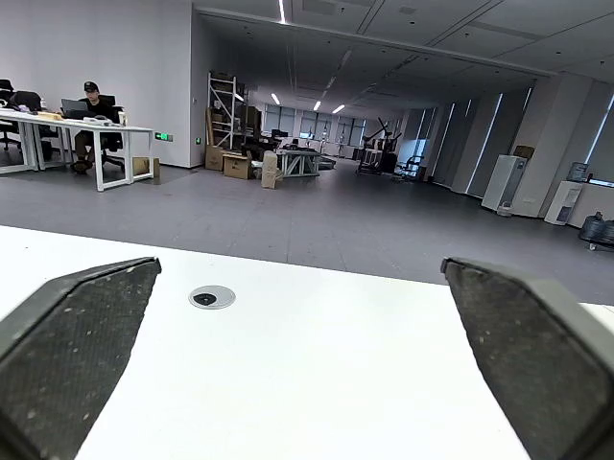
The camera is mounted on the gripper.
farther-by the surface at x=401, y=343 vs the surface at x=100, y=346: 26 cm
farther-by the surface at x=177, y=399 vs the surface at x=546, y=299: 17 cm
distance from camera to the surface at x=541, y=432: 7 cm
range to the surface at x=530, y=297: 6 cm
